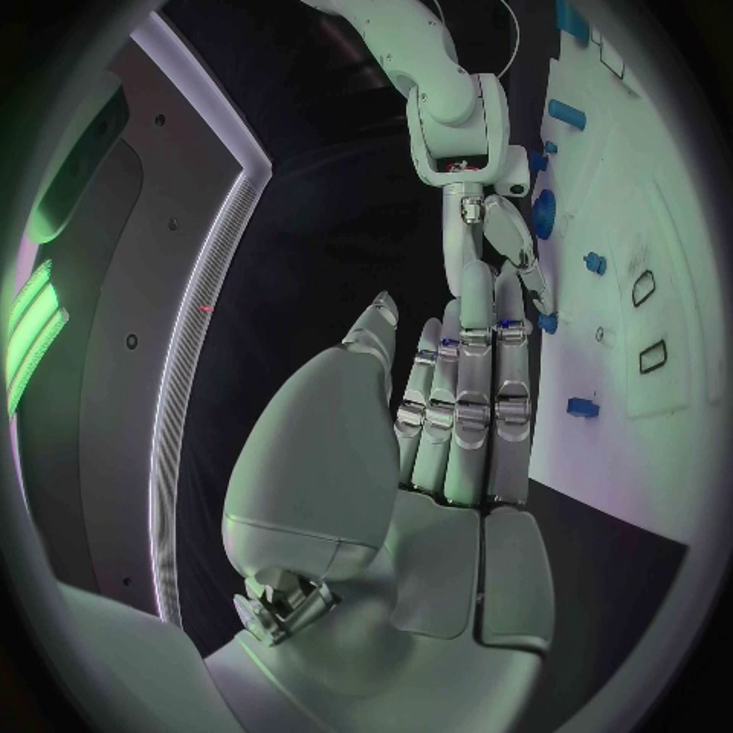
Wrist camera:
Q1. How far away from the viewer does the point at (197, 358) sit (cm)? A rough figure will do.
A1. 102 cm

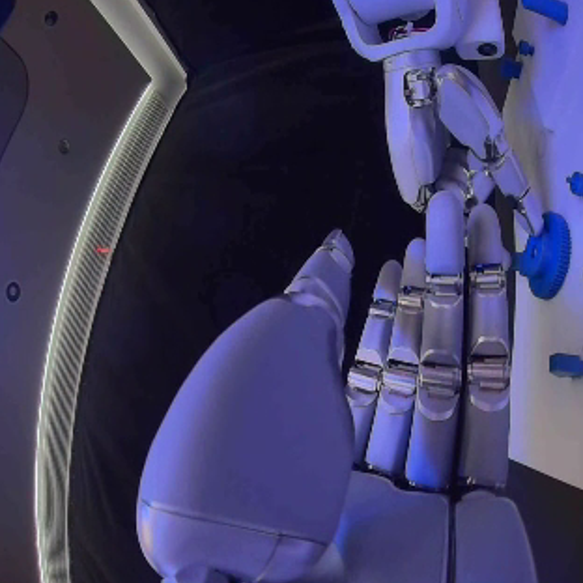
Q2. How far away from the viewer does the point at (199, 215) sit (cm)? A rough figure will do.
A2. 94 cm

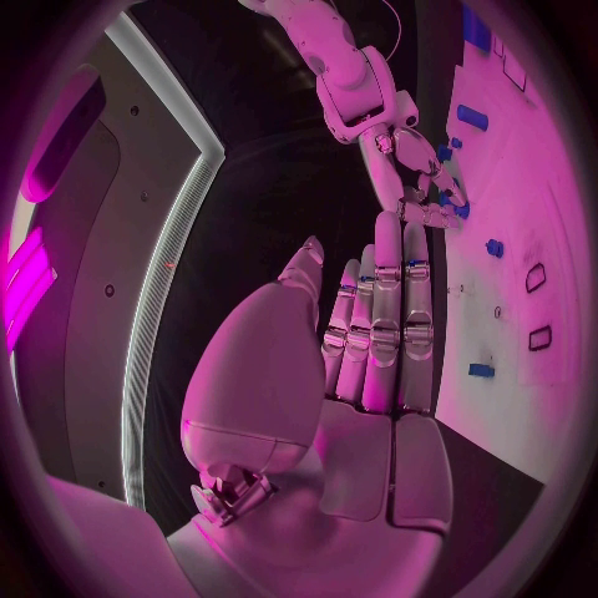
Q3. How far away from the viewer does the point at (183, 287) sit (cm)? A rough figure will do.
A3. 100 cm

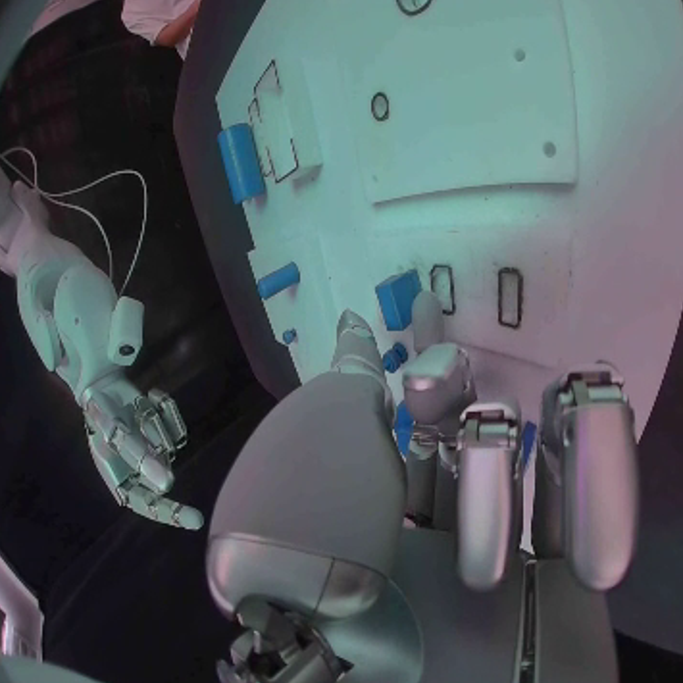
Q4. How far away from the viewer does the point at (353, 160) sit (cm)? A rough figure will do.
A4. 16 cm

